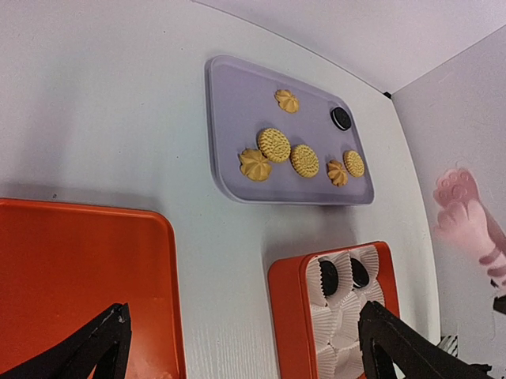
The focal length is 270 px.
Should a hand pushing the lid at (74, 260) toward the gripper rest on its right side, camera's view? No
Should the operator aim the camera further left or right to push the lid out of the frame sooner? Right
